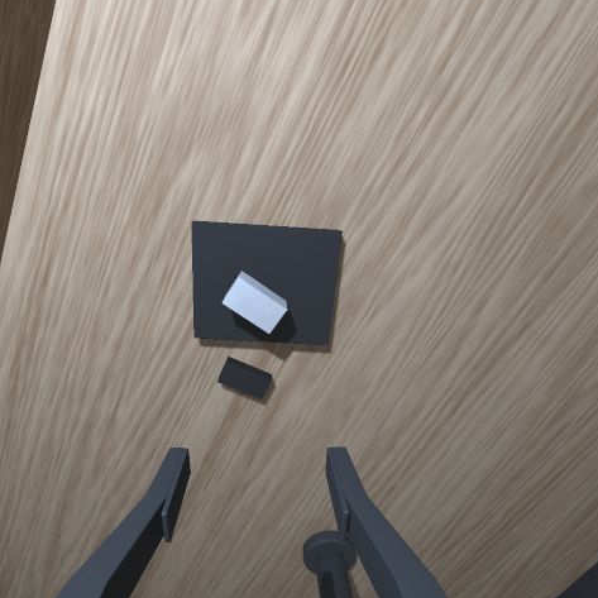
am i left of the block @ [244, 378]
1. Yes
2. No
2. No
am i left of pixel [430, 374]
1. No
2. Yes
2. Yes
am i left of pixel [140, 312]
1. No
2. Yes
1. No
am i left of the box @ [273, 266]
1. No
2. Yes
2. Yes
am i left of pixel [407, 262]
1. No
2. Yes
2. Yes
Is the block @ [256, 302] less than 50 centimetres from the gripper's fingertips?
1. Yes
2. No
1. Yes
